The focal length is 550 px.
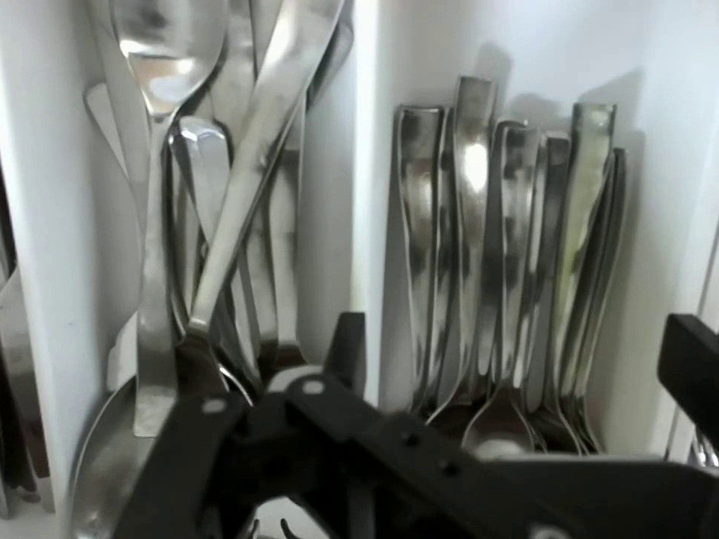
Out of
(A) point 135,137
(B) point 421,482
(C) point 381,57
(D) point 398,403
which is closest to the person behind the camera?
(B) point 421,482

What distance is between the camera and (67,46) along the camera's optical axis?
213 mm

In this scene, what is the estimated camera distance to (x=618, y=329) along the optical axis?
0.22m

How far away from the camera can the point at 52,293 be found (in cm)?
21.4

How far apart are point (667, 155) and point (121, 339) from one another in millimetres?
232

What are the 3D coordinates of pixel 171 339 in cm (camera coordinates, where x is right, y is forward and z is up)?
(-7.5, 22.7, -2.8)

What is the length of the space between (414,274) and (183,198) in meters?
0.10

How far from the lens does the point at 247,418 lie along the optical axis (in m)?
0.11

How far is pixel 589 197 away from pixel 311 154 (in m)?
0.11

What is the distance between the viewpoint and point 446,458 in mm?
86

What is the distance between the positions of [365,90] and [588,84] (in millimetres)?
96

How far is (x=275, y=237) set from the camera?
223 millimetres

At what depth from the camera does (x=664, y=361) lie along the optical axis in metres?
0.15

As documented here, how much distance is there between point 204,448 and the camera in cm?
9.6

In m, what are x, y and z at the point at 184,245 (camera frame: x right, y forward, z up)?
(-0.069, 0.225, 0.009)

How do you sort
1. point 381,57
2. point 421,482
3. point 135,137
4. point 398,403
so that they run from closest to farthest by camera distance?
point 421,482
point 381,57
point 135,137
point 398,403

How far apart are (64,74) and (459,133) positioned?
0.15 metres

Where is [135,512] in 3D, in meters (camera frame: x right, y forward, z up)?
(-0.033, 0.084, -0.036)

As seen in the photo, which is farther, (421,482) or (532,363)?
(532,363)

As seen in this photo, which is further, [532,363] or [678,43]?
[532,363]

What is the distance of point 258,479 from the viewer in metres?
0.12

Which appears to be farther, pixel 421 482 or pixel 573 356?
pixel 573 356

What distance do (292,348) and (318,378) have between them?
0.12 meters
